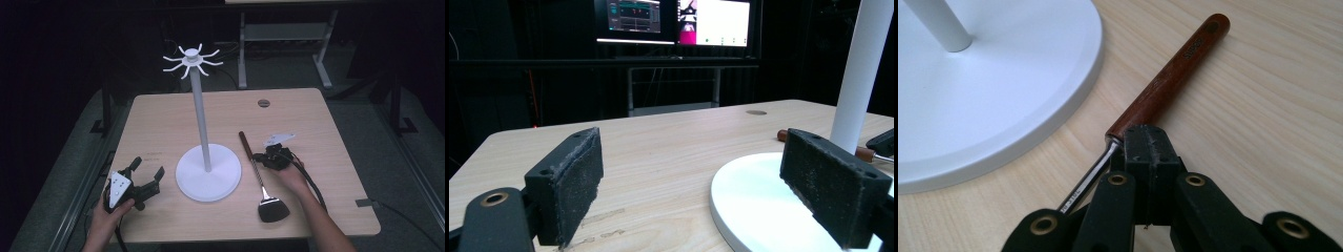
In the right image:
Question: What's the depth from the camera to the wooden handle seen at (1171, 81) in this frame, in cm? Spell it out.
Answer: Thirteen centimetres

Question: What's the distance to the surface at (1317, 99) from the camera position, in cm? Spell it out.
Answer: Fourteen centimetres

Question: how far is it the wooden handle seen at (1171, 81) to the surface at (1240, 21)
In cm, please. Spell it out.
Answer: Ten centimetres

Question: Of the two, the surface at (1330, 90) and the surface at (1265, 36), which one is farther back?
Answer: The surface at (1265, 36)

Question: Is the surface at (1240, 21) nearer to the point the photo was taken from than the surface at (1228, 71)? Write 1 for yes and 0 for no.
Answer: 0

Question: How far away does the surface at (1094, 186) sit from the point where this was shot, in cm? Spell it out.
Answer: Ten centimetres

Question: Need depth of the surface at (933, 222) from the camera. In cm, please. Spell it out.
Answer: Eleven centimetres

